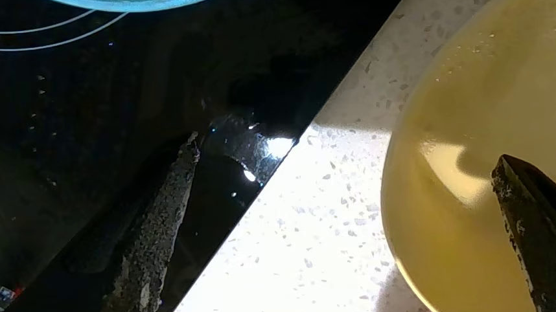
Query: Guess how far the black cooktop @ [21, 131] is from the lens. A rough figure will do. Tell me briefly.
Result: 17 centimetres or so.
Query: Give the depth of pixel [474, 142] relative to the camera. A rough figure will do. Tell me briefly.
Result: I'd estimate 14 centimetres.
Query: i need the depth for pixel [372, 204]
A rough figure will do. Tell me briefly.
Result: It's 16 centimetres away.
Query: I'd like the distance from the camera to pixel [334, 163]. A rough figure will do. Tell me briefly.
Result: Estimated at 15 centimetres.
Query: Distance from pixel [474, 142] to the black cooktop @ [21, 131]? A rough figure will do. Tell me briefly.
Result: About 17 centimetres.
